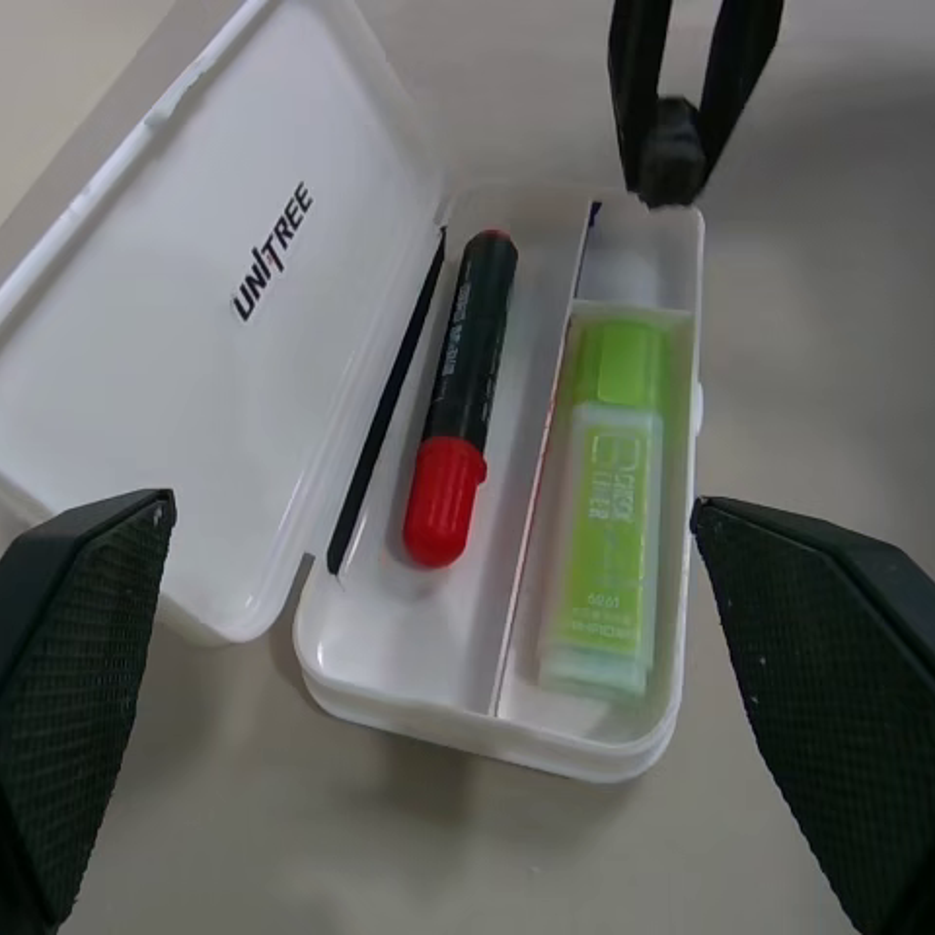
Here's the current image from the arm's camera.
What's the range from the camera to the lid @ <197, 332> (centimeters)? Approx. 16.6 centimeters.
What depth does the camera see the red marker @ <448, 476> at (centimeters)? Approx. 19.7 centimeters.
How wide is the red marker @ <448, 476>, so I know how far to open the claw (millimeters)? Approx. 17 millimeters.
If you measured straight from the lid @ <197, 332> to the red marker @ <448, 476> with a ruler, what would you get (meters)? Approx. 0.072 meters.
